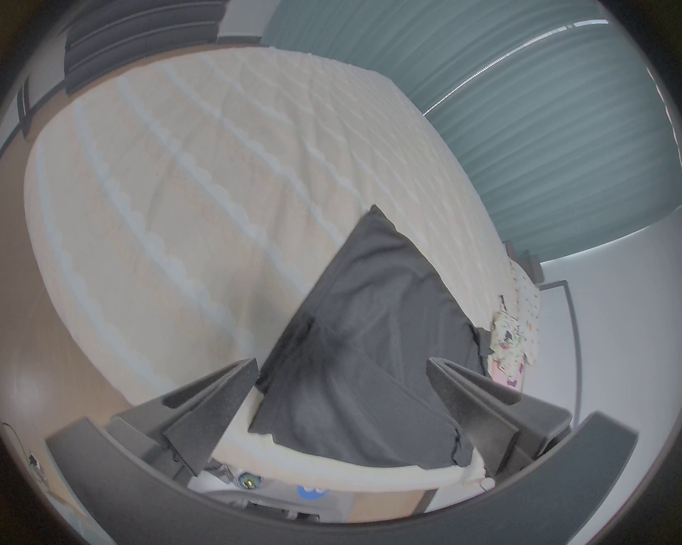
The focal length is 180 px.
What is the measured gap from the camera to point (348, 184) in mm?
254

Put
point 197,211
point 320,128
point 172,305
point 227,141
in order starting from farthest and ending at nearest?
point 320,128, point 227,141, point 197,211, point 172,305

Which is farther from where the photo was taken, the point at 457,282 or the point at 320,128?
the point at 457,282

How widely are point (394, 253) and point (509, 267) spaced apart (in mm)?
1398

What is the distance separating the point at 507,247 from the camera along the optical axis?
4.453 feet

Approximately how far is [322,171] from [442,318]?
0.314 m

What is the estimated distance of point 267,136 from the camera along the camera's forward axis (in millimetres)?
197

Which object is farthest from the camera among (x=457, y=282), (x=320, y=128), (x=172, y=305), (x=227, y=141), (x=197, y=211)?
(x=457, y=282)

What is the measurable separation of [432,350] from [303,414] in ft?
0.747

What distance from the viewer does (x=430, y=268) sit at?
306 millimetres

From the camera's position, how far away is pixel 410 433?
19.6 cm

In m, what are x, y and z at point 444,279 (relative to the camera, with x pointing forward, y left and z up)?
(0.354, -0.219, -0.014)

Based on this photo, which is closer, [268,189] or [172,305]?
[172,305]

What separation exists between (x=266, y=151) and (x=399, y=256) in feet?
0.743

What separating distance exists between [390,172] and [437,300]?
0.856 ft

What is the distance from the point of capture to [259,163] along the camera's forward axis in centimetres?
18.3

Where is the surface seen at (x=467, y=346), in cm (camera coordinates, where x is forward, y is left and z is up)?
(35.9, -29.6, -17.0)

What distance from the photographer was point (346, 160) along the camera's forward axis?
0.268 metres

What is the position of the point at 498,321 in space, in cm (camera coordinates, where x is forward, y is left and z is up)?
(48.7, -53.1, -16.4)

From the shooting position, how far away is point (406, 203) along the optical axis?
33.7cm

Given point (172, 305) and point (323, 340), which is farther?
point (323, 340)

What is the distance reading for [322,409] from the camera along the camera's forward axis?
0.148 metres

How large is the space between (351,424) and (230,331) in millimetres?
151
